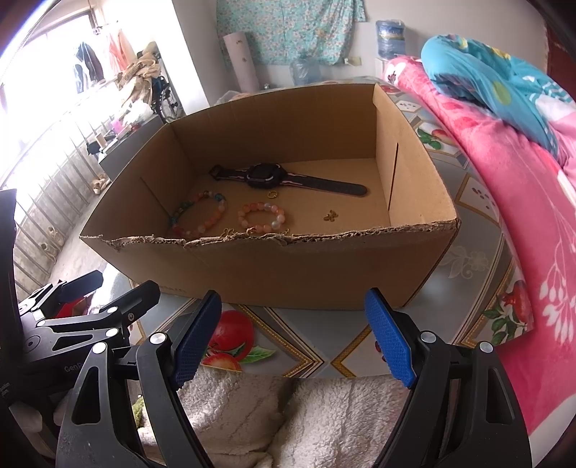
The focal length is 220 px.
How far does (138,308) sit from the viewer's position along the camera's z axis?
108mm

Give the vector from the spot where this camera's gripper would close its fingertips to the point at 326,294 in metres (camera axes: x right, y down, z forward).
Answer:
(0.021, 0.003, 0.018)

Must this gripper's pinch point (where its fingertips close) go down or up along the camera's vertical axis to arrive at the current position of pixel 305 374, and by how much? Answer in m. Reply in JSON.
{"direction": "down", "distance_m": 0.073}

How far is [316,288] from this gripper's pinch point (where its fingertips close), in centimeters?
1.6

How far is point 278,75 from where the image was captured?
1730 millimetres

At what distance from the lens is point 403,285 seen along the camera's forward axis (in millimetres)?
125

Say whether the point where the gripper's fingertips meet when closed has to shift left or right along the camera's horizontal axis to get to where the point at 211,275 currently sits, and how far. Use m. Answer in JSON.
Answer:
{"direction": "left", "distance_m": 0.057}

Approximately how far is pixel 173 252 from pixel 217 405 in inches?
6.30

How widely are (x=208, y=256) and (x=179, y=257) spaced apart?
24mm

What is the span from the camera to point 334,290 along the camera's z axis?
13.9 cm

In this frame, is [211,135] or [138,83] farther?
[138,83]

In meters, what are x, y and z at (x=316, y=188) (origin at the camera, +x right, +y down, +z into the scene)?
(0.026, -0.059, 0.264)

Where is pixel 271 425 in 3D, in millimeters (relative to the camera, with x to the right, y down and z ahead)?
(-24, 192, 163)

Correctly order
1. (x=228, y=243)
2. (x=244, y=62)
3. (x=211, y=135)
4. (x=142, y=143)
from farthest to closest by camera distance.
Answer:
1. (x=244, y=62)
2. (x=142, y=143)
3. (x=211, y=135)
4. (x=228, y=243)

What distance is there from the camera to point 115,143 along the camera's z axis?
1.04m

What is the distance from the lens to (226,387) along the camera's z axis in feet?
0.56

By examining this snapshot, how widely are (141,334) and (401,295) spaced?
0.27m

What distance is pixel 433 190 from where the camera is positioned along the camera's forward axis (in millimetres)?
98

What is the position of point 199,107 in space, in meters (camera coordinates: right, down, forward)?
(-0.830, -1.122, 1.557)

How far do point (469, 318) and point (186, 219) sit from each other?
13.61 inches

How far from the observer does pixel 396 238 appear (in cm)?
8.6

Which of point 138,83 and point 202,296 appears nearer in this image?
point 202,296

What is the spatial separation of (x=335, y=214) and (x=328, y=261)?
0.14m

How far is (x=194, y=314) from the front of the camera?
8.5 centimetres

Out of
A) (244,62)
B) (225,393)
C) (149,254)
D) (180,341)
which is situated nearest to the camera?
(180,341)

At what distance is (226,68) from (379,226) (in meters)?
2.25

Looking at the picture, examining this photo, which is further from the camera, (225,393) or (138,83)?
(138,83)
